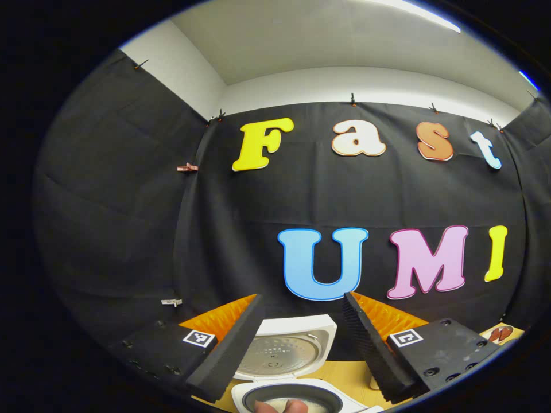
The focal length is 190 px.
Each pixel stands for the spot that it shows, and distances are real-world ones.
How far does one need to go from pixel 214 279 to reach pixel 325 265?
0.467 meters

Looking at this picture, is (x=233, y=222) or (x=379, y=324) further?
(x=233, y=222)

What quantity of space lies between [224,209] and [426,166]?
0.917 m

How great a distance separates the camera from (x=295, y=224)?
679 mm

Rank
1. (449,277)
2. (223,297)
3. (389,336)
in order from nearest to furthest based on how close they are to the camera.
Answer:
(389,336) → (449,277) → (223,297)

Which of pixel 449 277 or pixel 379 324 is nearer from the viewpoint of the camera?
pixel 379 324

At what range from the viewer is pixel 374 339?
59 millimetres

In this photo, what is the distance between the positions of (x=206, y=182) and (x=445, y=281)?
1184 mm

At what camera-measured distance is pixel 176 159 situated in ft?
2.750

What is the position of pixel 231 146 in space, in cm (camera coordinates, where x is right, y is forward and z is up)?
(-24.4, 90.9, 35.7)

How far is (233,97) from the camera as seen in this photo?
3.773 feet

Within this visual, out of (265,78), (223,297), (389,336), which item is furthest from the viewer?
(265,78)

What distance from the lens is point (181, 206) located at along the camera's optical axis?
0.849 meters

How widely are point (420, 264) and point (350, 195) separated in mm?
408

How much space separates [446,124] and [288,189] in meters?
0.945

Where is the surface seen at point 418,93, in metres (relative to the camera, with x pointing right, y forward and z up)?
(0.911, 0.716, 0.895)

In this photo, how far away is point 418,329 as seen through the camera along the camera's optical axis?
1.99 inches

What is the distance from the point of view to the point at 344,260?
58.3cm

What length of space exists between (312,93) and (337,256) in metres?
1.055

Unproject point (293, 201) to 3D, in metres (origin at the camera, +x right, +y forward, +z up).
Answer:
(0.068, 0.712, 0.022)

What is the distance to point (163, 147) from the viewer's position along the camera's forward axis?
2.505 ft

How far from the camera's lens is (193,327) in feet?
0.261

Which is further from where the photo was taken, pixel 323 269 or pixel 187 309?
pixel 187 309
